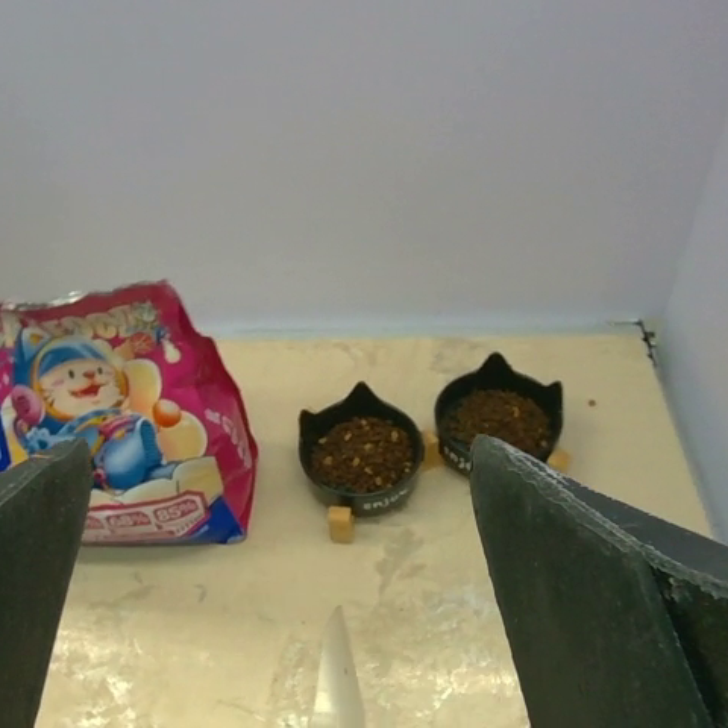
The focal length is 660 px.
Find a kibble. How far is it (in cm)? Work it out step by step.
Location: (361, 458)
Edges: (311, 455), (413, 455)
Span in pixels = 413 - 311 = 102 px
Real span ≈ 10.5 cm
Depth = focal length * real span / span in pixels = 660 * 10.5 / 102 = 67.9 cm
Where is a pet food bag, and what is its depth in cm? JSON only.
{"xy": [17, 378], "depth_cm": 56.5}
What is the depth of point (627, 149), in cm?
68.0
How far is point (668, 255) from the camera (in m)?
0.755
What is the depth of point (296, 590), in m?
0.626
